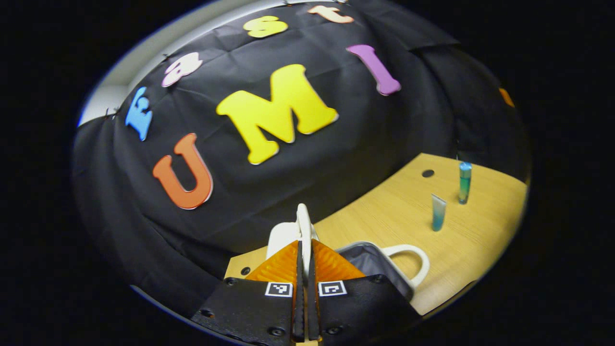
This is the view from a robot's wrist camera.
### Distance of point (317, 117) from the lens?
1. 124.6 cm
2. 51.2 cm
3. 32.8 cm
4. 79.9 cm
2. 51.2 cm

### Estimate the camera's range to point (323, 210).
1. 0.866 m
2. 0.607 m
2. 0.607 m

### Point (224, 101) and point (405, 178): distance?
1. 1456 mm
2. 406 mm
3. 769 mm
3. 769 mm

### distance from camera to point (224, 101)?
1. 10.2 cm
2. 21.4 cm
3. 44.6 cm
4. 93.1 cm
3. 44.6 cm

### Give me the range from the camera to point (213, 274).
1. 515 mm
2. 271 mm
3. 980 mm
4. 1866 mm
1. 515 mm

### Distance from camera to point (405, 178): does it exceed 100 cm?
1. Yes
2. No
2. No

